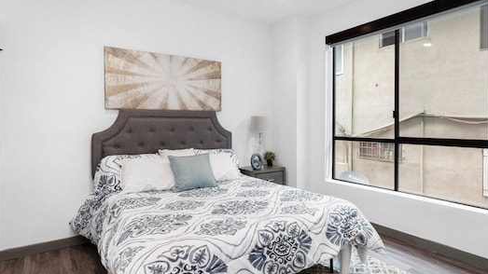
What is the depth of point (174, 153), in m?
3.414
